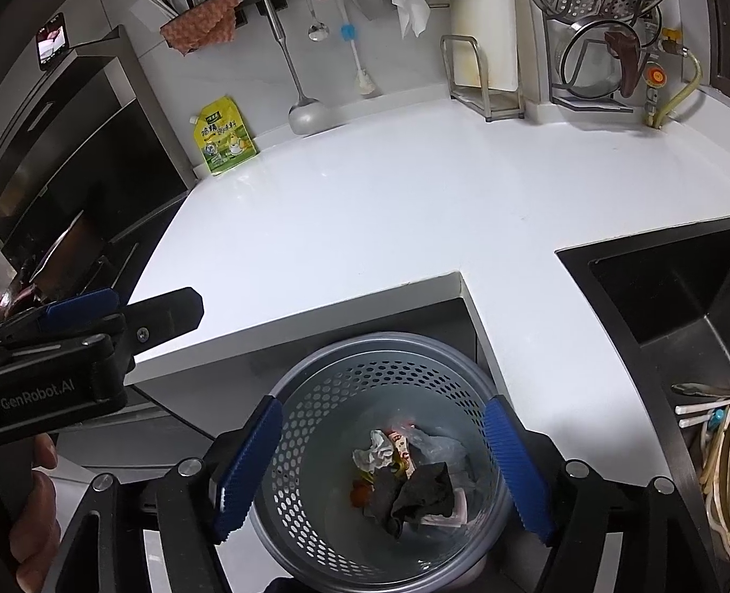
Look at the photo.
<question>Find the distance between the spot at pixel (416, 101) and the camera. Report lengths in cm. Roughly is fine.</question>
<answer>68 centimetres</answer>
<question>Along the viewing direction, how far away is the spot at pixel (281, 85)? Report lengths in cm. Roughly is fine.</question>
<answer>63 centimetres</answer>
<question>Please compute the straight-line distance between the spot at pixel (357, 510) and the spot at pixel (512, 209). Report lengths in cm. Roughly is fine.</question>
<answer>48 centimetres</answer>
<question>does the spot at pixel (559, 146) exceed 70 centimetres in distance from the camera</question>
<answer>no</answer>
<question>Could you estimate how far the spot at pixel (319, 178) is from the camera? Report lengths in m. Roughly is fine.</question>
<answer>0.50 metres</answer>
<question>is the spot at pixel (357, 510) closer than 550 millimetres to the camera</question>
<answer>yes</answer>
